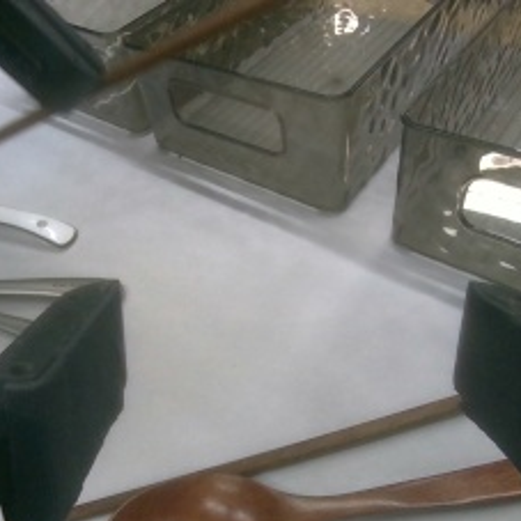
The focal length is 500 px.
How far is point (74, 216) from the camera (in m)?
0.321
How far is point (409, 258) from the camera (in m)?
0.264
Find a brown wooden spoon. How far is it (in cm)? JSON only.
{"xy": [265, 510], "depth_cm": 17.8}
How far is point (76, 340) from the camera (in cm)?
7.6
